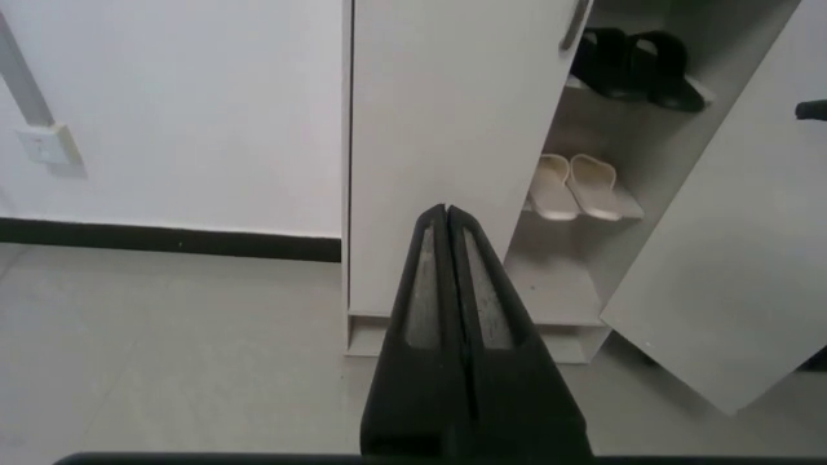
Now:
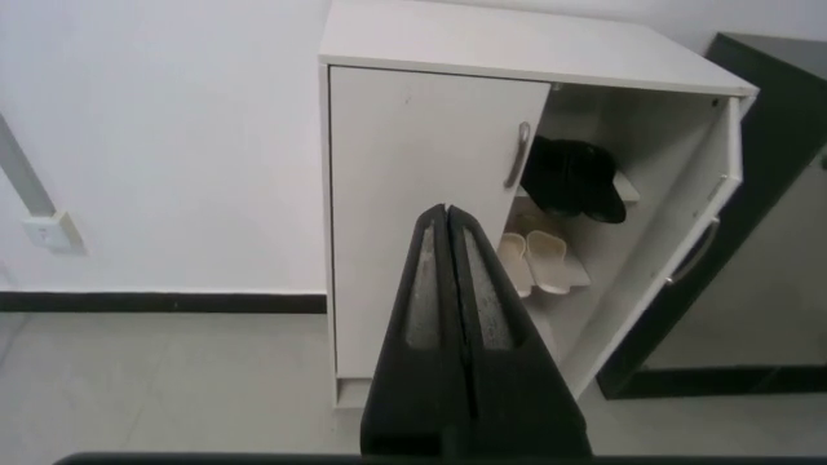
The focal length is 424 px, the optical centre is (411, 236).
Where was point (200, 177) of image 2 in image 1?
[209, 85]
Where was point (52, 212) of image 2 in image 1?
[49, 123]
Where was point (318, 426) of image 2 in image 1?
[326, 375]
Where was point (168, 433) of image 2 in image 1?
[161, 371]
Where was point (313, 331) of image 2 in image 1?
[325, 279]
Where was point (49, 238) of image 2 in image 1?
[46, 151]
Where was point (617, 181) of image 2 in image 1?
[688, 77]
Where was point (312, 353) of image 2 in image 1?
[323, 300]
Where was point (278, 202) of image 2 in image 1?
[293, 119]
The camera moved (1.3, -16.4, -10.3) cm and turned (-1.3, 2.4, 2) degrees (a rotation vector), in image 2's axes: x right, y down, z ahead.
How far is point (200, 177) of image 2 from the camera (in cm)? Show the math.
In image 1: (209, 85)
Lens distortion: small
Without the rotation = (209, 85) rotated by (1.3, -2.4, -2) degrees = (179, 78)
Shift in y = 78 - 177 = -99 px
Pixels from centre = 78 - 236 = -158 px
Depth = (focal length · move down - pixels from centre · move ahead) / shift = (424 · (-16.4) - (-158) · (-10.3)) / (-99) = (-6953.6 - 1627.4) / (-99) = -8581 / (-99) = 86.7 cm
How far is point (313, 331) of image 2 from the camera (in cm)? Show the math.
In image 1: (325, 279)
Lens distortion: small
Without the rotation = (325, 279) rotated by (1.3, -2.4, -2) degrees = (308, 273)
Shift in y = 273 - 331 = -58 px
Pixels from centre = 273 - 236 = 37 px
Depth = (focal length · move down - pixels from centre · move ahead) / shift = (424 · (-16.4) - 37 · (-10.3)) / (-58) = (-6953.6 - (-381.1)) / (-58) = -6572.5 / (-58) = 113.3 cm
